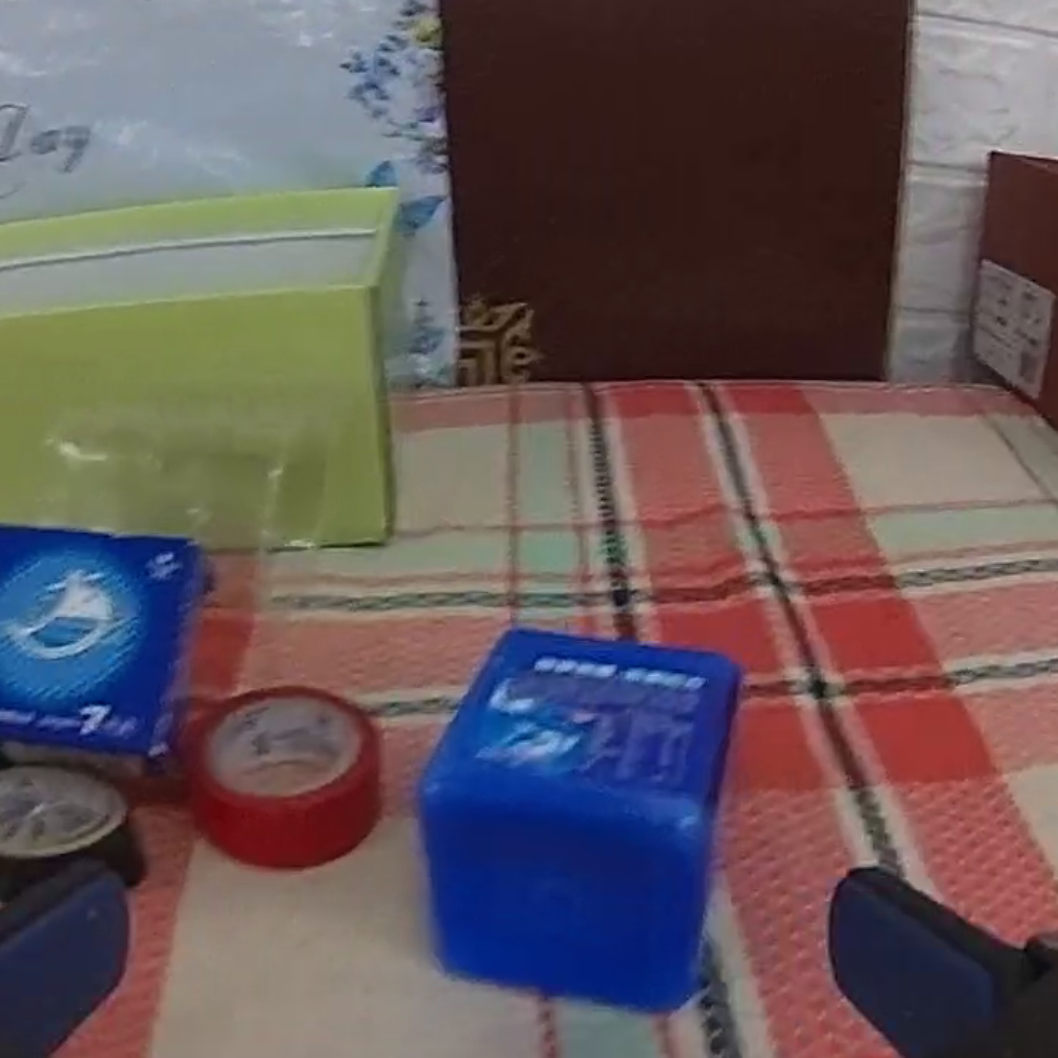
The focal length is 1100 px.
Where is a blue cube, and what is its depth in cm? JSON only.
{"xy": [571, 816], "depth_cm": 18.8}
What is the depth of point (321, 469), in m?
0.346
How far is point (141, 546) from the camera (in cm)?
25.8
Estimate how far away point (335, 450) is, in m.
0.342
